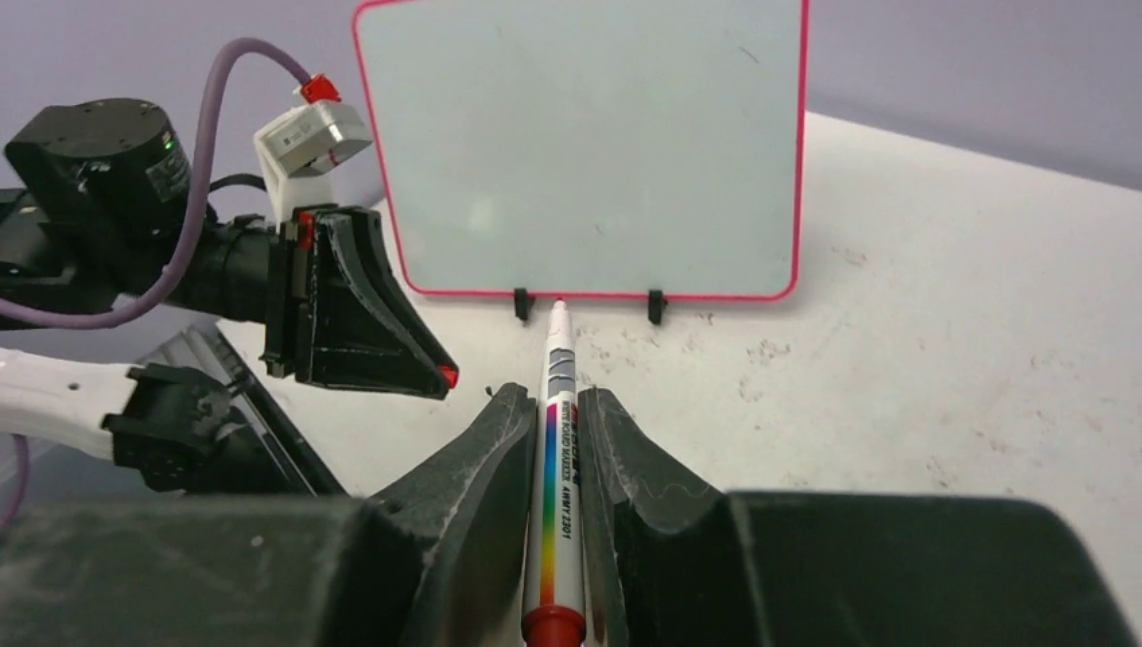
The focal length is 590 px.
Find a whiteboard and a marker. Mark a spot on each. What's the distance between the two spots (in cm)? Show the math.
Whiteboard: pixel (589, 121), depth ~ 52.9 cm
Marker: pixel (552, 576), depth ~ 9.3 cm
Difference across the image ~ 22.3 cm
Depth difference = 52.9 - 9.3 = 43.6 cm
Distance = sqrt(difference across the image**2 + depth difference**2) = sqrt(22.3**2 + 43.6**2) = 49.0 cm
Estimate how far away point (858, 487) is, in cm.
43.8
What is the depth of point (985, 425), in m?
0.445
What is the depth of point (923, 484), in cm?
42.8
